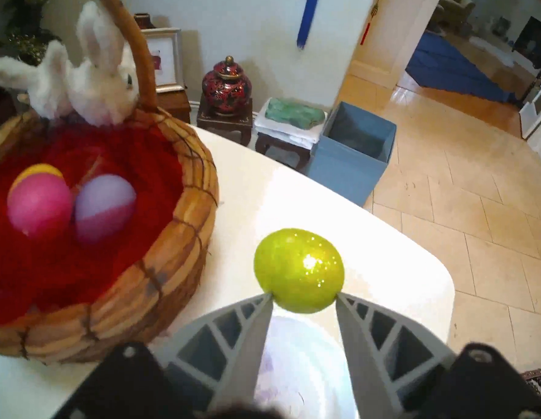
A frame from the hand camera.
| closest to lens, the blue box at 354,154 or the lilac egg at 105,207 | lilac egg |
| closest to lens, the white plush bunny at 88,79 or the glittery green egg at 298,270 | glittery green egg |
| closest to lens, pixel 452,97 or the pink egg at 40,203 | pink egg at 40,203 |
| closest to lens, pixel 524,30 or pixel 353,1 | pixel 353,1 |
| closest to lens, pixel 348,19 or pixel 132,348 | pixel 132,348 |
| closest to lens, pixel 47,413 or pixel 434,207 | pixel 47,413 |
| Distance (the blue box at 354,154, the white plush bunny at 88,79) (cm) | 116 |
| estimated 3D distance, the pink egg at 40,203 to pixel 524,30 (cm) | 543 |
